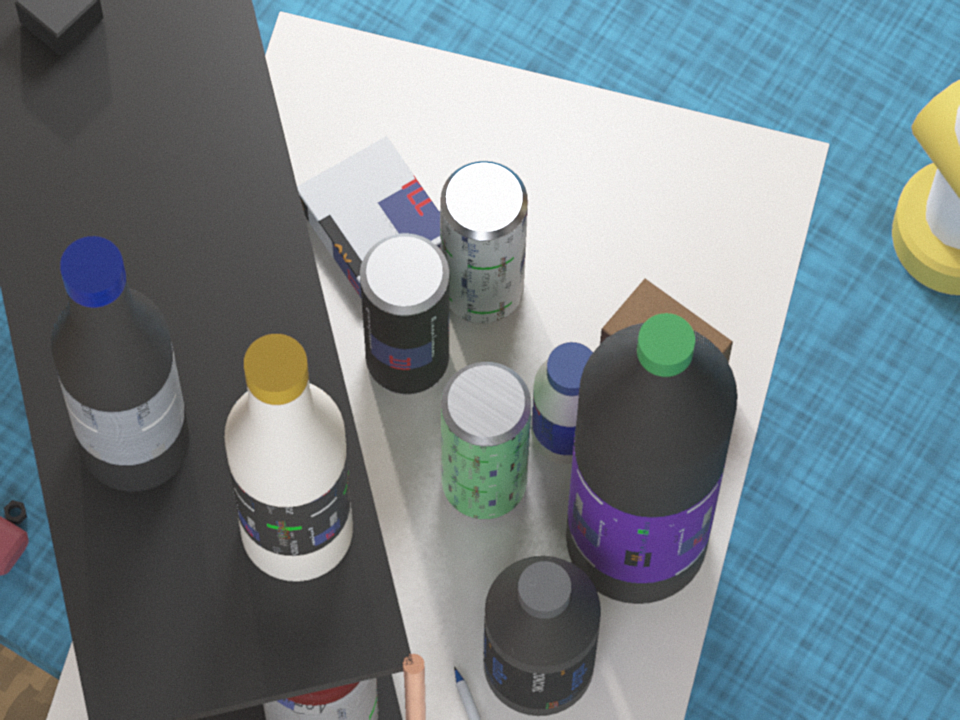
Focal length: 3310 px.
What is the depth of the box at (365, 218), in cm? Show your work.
Real size: about 7.3 cm
Edge pixels: (324, 244), (420, 184)
Size in pixels = sqrt((420 - 324)^2 + (244 - 184)^2) = 113 px
Depth = focal length * real size / size in pixels = 3310 * 7.3 / 113 = 213.8 cm
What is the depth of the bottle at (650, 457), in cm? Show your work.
Real size: about 8.6 cm
Edge pixels: (573, 450), (724, 465)
Size in pixels = sqrt((724 - 573)^2 + (465 - 450)^2) = 152 px
Depth = focal length * real size / size in pixels = 3310 * 8.6 / 152 = 187.3 cm
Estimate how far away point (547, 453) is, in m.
2.053
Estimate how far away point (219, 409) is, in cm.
180.6
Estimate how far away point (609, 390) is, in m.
1.798
